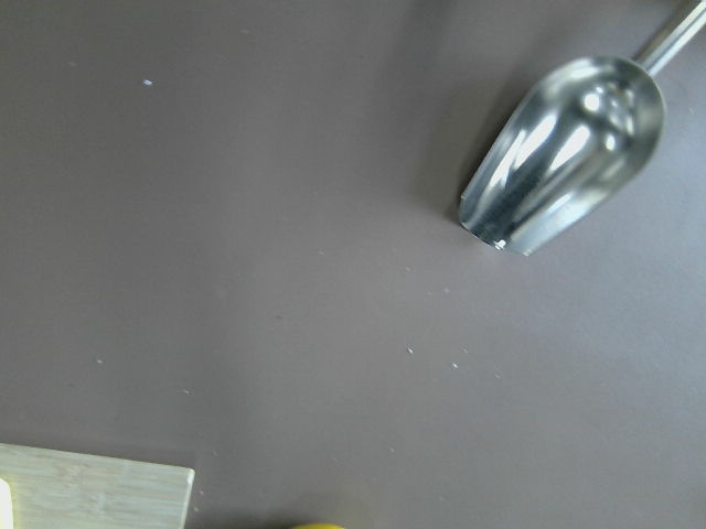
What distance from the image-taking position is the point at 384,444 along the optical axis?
0.415m

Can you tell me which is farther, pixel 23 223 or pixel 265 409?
pixel 265 409

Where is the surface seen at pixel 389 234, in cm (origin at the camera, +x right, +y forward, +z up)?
(2.6, 37.5, 2.1)

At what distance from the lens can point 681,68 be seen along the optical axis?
373 millimetres

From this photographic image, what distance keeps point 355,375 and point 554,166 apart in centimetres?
21.1

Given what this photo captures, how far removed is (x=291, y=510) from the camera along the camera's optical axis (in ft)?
1.372

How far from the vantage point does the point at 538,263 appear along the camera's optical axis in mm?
396

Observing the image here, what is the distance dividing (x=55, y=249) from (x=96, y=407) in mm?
120

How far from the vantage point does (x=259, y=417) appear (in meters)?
0.395

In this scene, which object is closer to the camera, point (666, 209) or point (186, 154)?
point (186, 154)

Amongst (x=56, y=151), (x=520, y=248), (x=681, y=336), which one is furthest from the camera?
(x=681, y=336)

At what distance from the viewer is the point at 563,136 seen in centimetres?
34.6

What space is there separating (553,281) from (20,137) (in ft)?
1.280

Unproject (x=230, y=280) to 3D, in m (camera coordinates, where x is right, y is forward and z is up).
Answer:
(-0.089, 0.367, -0.013)

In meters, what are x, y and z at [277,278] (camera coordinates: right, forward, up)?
(-0.056, 0.371, -0.011)

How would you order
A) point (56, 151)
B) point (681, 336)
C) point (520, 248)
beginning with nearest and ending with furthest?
point (56, 151), point (520, 248), point (681, 336)

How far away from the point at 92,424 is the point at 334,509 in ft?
0.665

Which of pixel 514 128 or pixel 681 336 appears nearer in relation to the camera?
pixel 514 128

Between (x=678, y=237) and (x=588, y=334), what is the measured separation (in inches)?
4.11

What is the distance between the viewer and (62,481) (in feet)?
1.205

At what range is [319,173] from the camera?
1.173 feet

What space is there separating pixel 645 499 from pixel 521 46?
1.349ft

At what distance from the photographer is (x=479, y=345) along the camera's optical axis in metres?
0.405
